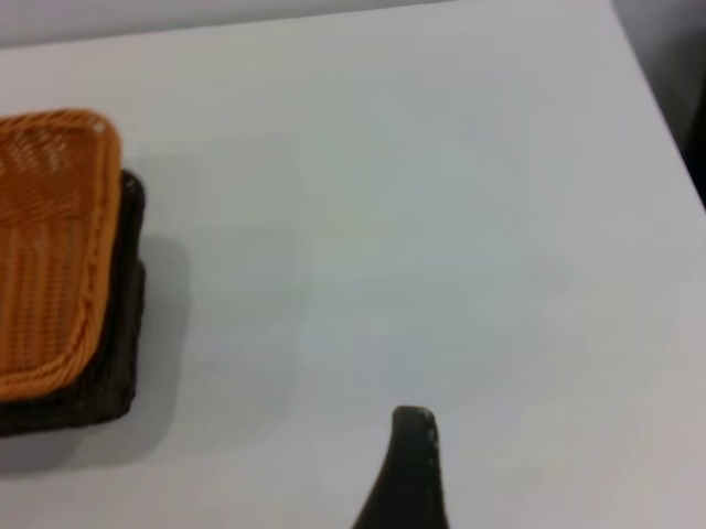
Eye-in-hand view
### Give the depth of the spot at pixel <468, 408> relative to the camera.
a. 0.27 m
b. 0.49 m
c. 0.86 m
b.

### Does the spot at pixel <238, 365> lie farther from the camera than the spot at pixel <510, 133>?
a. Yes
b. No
b.

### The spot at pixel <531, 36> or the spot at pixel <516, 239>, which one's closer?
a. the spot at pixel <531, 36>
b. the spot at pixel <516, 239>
b.

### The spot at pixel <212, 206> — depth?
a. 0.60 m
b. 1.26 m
a.

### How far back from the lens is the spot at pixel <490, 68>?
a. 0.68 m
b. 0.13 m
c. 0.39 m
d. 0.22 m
a.

